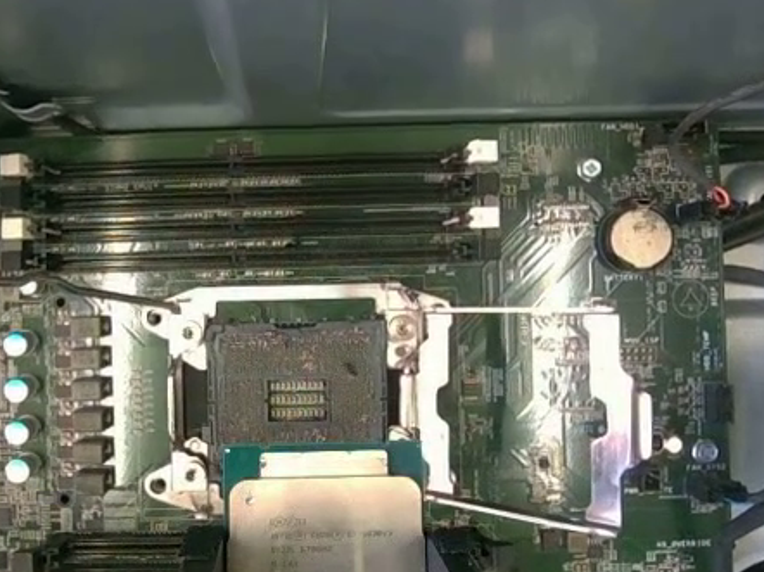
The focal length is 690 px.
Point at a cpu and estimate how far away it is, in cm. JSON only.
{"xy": [325, 559], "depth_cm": 14.9}
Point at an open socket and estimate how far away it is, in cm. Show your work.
Position in the image: (301, 387)
Endpoints: (189, 378), (389, 370)
Span in pixels = √((389 - 189)² + (378 - 370)²) = 200 px
Physical span ≈ 6.6 cm
Distance from the camera = focal length × physical span / span in pixels = 690 × 6.6 / 200 = 22.8 cm
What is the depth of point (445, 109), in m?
0.22
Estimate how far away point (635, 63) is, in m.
0.18
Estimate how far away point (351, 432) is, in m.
0.23
